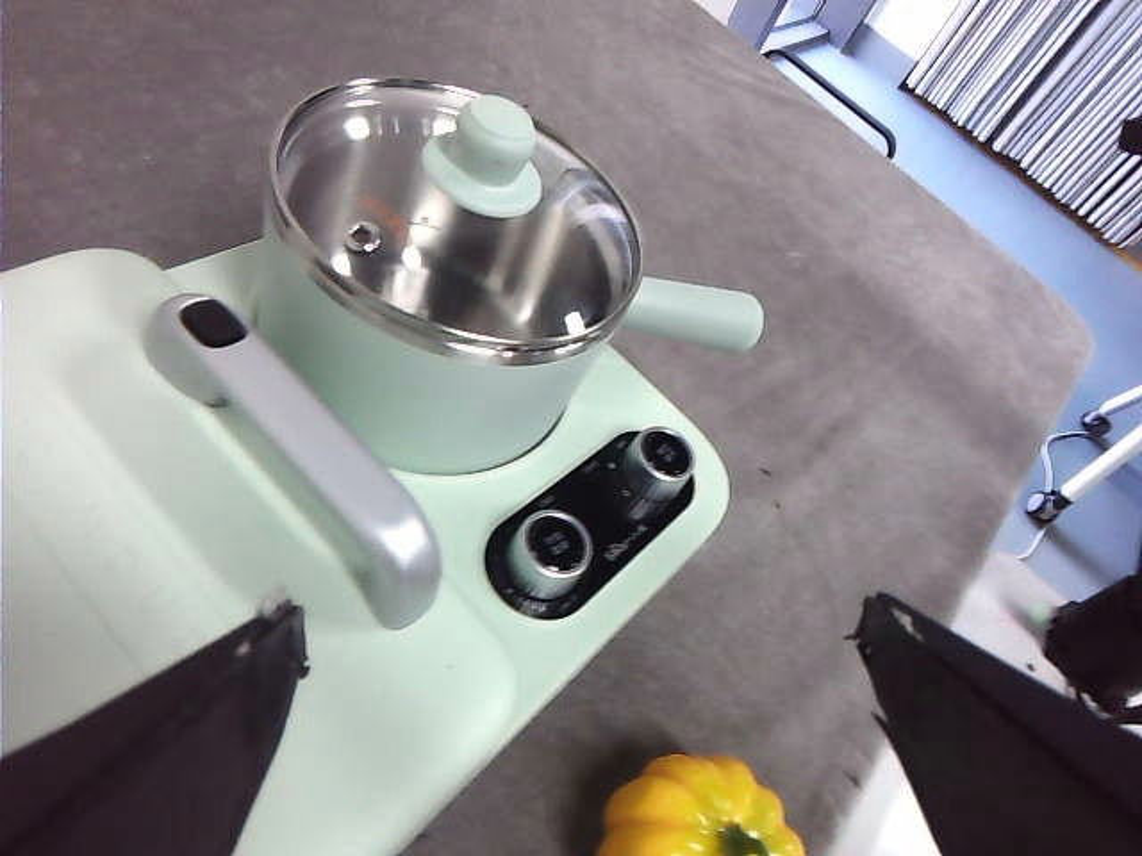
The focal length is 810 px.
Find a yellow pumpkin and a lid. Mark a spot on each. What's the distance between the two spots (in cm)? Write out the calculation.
Yellow pumpkin: at (691, 806), depth ≈ 32.3 cm
Lid: at (477, 241), depth ≈ 32.1 cm
Difference in the image plane ≈ 24.0 cm
Depth difference = 32.3 - 32.1 = 0.2 cm
Distance = sqrt(difference in the image plane^2 + depth difference^2) = sqrt(24.0^2 + 0.2^2) = 24.0 cm
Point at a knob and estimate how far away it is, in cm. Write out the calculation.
Pixel: (548, 551)
Opposite edges: (523, 591), (572, 518)
Span in pixels = sqrt((572 - 523)^2 + (591 - 518)^2) = 88 px
True span ≈ 3.7 cm
Distance = focal length * true span / span in pixels = 810 * 3.7 / 88 = 34.1 cm
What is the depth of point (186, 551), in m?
0.269
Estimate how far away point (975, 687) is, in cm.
9.1
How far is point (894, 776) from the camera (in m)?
0.425
